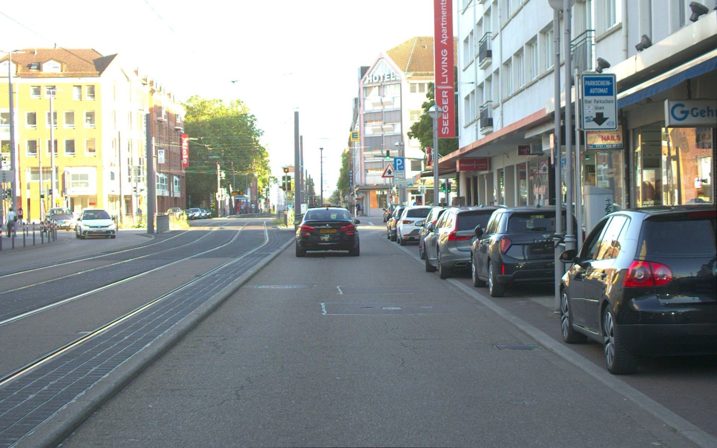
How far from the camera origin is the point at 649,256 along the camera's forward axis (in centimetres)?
1073

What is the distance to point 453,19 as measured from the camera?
6687 centimetres

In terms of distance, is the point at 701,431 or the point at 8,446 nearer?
the point at 8,446

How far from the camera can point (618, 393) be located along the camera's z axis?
34.5ft

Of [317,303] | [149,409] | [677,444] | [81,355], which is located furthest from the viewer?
[317,303]

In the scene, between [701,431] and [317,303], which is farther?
[317,303]

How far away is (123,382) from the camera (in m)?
10.6

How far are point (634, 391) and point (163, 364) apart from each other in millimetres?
4535

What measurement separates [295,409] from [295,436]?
3.70 ft

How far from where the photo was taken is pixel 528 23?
45406 millimetres

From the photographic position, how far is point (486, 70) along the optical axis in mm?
58470

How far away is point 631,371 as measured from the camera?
11.1 meters

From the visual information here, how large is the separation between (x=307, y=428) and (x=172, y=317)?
8101mm

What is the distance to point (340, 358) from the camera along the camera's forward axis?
1295 centimetres

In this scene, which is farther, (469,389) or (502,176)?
(502,176)

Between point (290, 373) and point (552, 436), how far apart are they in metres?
3.74

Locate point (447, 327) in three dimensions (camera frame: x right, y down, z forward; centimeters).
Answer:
(115, 136, 1614)

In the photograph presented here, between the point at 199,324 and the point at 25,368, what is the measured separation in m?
4.18

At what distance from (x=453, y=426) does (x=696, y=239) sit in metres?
3.07

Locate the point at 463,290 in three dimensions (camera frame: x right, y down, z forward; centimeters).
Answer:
(194, 128, 2321)

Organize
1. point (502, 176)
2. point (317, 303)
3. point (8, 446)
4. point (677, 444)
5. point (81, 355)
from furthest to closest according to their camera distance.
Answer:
point (502, 176) → point (317, 303) → point (81, 355) → point (677, 444) → point (8, 446)

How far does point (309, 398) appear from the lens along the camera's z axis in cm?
1019

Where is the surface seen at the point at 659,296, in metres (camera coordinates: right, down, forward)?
(2.54, 0.64, 10.70)
